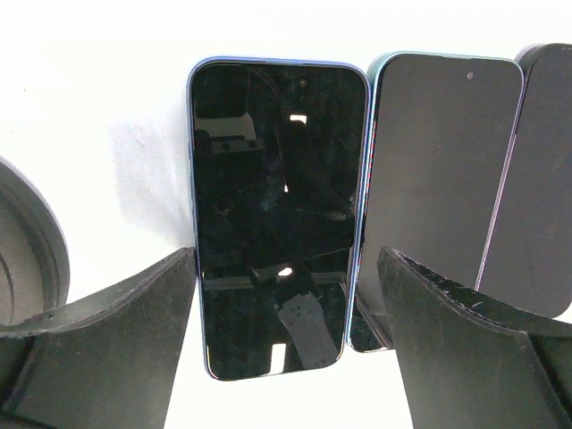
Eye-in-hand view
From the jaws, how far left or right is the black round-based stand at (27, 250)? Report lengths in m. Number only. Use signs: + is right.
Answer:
-0.093
